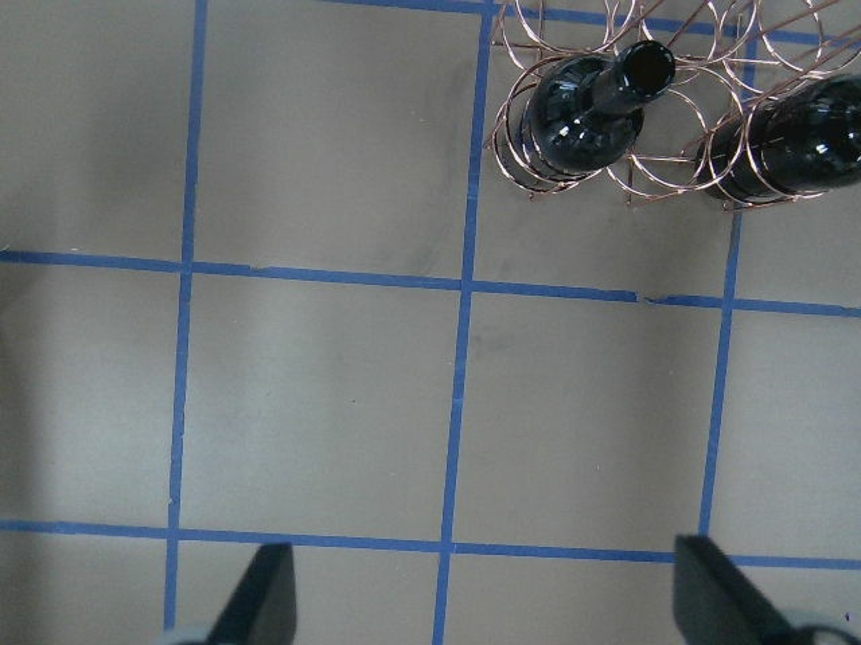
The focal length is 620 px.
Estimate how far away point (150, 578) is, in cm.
55.6
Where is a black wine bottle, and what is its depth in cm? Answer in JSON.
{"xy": [581, 121], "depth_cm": 36.4}
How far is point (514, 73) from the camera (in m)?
0.539
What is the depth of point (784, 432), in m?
0.572
